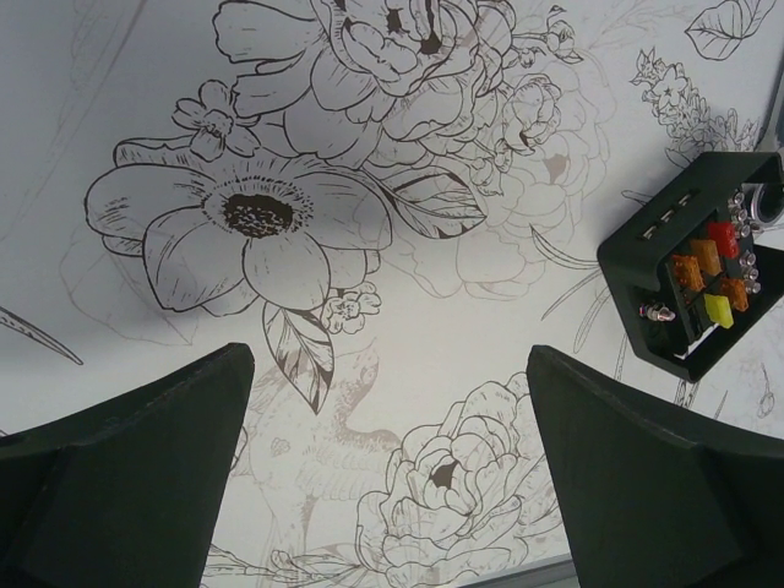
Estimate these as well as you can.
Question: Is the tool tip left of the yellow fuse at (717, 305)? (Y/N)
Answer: Y

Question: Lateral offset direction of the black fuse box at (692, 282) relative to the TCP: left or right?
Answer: The side of the gripper that the black fuse box is on is the right.

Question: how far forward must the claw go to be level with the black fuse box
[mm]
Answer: Along the gripper's pointing direction, the black fuse box lies ahead of the fingertips by 65 millimeters.

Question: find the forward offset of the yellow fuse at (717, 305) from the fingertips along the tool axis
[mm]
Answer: The approach depth from the fingertips to the yellow fuse at (717, 305) is about 67 millimeters.

